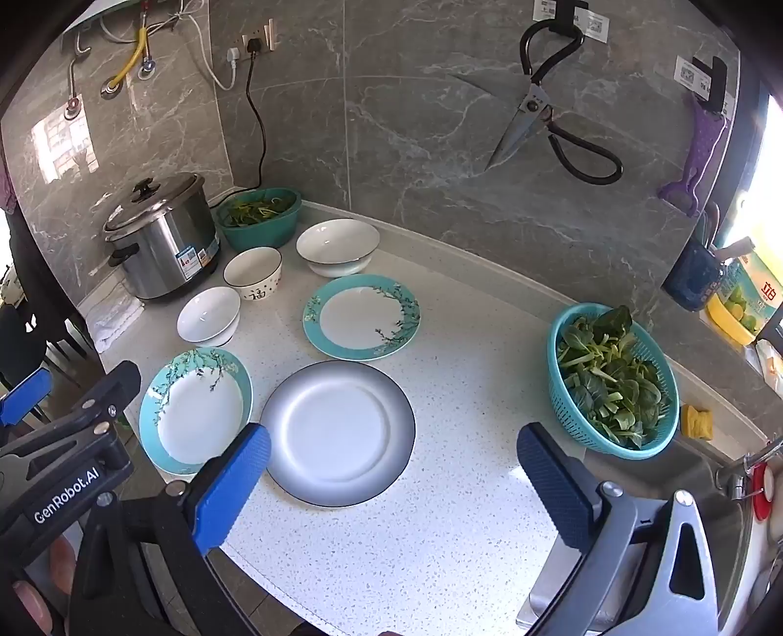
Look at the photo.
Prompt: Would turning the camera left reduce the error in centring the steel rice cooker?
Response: yes

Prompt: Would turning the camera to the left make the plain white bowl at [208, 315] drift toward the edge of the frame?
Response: no

